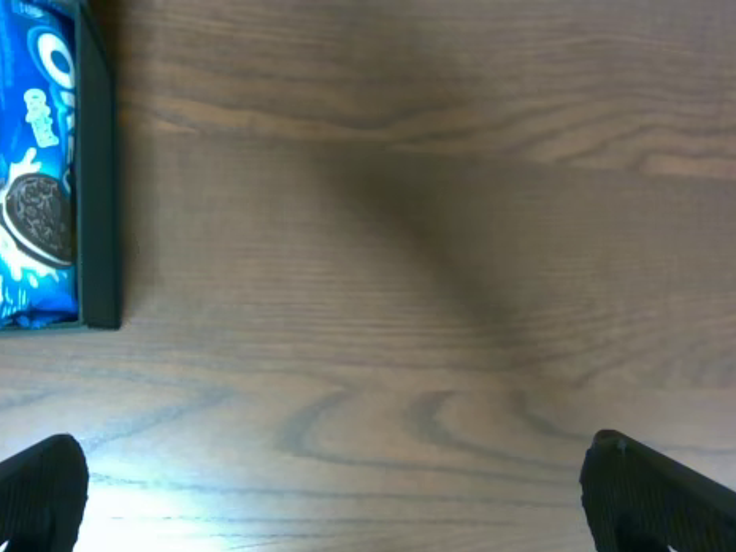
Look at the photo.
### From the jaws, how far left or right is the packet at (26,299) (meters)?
0.143 left

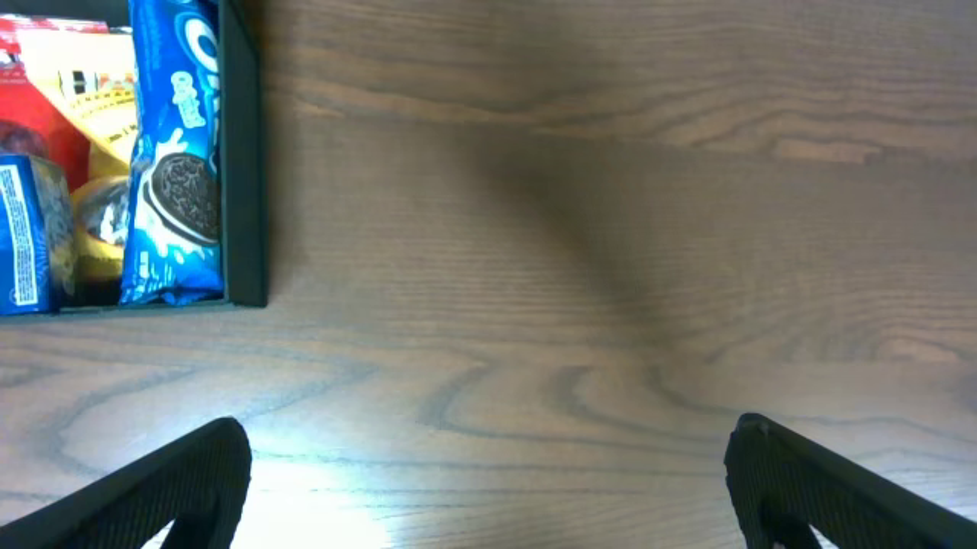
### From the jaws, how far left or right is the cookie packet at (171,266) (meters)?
0.149 left

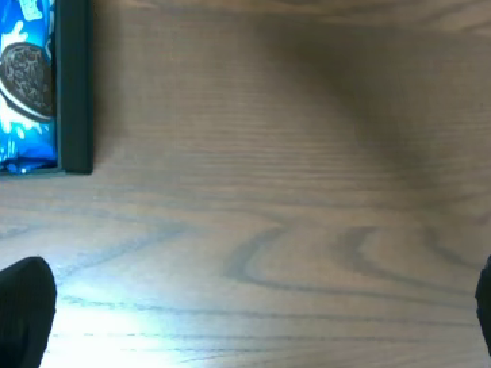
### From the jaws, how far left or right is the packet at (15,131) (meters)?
0.138 left

